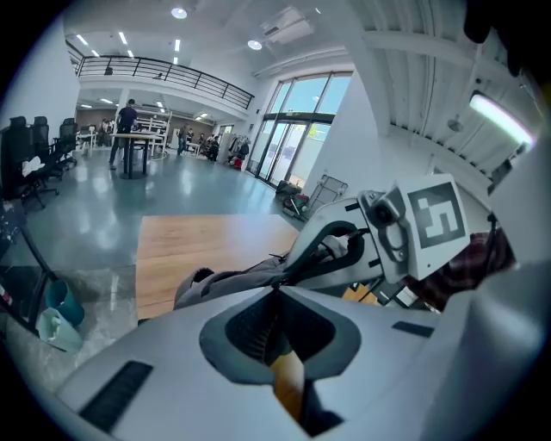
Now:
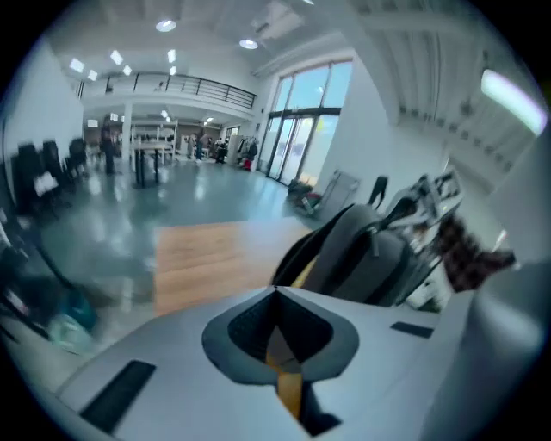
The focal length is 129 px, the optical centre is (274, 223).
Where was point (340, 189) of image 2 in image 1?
[327, 192]
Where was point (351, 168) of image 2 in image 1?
[340, 173]
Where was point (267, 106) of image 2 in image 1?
[262, 108]
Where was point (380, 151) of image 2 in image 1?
[368, 158]
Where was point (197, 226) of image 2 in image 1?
[183, 216]
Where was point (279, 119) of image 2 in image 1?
[273, 121]
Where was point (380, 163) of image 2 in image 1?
[367, 171]
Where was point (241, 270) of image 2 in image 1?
[224, 261]
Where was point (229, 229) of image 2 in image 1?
[215, 222]
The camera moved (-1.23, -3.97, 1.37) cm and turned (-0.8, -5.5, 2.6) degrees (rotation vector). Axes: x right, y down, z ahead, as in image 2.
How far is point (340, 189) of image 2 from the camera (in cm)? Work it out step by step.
Match in image 1: (327, 192)
Lens distortion: too large to triangulate
Depth by eye ~ 272.2 cm
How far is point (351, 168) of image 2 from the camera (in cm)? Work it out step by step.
Match in image 1: (340, 173)
Lens distortion: too large to triangulate
Depth by eye ~ 250.2 cm
